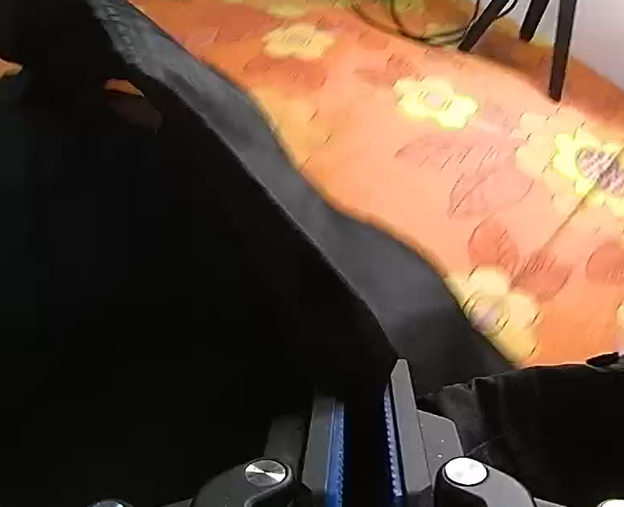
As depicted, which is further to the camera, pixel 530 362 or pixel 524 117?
pixel 524 117

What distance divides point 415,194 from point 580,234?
12.7 centimetres

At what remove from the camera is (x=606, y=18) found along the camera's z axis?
45.4 cm

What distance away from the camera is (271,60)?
43.4 centimetres

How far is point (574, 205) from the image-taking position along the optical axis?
34.9 centimetres

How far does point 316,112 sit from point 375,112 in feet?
0.16

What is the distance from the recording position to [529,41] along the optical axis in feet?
1.70

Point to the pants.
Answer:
[154, 237]

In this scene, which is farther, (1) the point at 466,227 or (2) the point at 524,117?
(2) the point at 524,117

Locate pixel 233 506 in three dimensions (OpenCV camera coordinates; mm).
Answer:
(-13, 38, 70)

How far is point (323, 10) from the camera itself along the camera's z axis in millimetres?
510

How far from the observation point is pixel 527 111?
42.2 cm

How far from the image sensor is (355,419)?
10.9 cm

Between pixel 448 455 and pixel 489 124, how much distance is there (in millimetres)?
370

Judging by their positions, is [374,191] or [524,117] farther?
[524,117]

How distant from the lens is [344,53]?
0.45 m

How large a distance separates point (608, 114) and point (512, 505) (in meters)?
0.50

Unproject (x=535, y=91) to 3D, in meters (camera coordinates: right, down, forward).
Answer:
(0.216, -0.159, 0.445)
